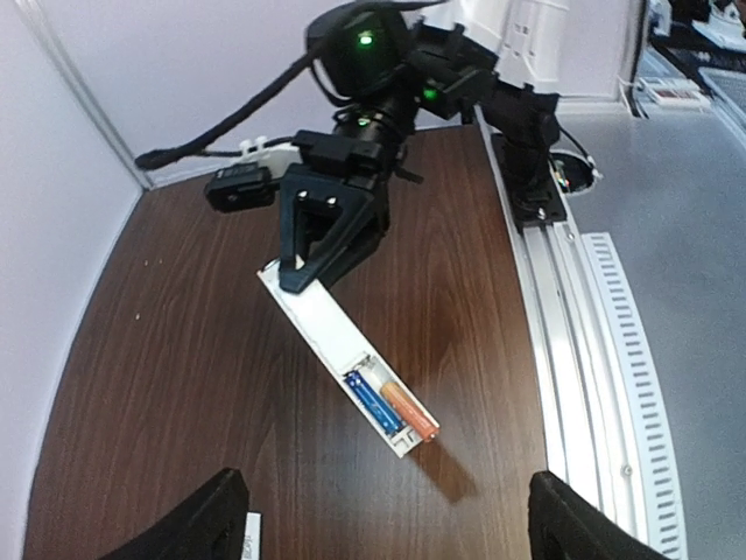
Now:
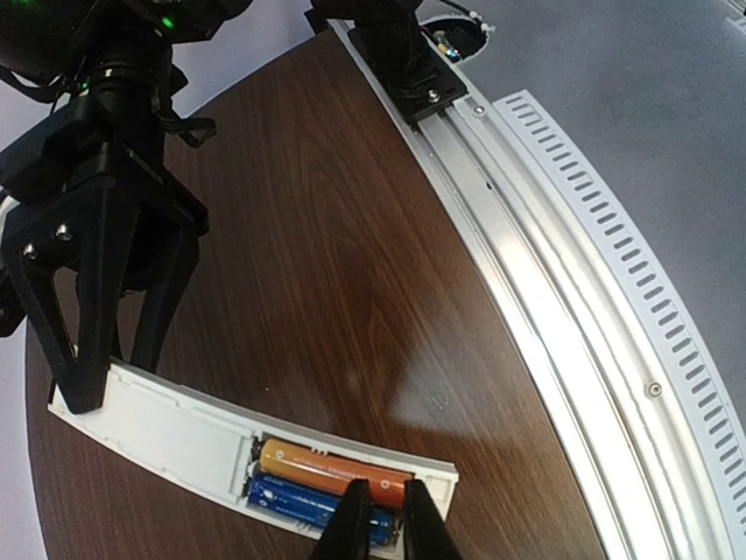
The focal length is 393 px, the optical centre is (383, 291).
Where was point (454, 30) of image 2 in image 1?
[571, 166]
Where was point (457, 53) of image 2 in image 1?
[567, 184]
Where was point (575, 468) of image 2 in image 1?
hidden
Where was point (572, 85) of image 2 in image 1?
[643, 241]
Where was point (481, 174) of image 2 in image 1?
[556, 283]
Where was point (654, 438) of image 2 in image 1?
[617, 506]
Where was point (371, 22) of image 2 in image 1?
[518, 142]
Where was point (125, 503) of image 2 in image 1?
[162, 420]
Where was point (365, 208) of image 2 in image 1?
[466, 275]
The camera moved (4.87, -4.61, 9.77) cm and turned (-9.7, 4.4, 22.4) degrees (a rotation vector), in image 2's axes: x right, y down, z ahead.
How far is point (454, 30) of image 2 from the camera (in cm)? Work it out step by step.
Match in image 1: (571, 166)
Lens distortion: too large to triangulate
Depth ≈ 38.0 cm
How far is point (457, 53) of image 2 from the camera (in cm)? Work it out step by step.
Match in image 1: (567, 184)
Lens distortion: too large to triangulate
Depth ≈ 36.5 cm
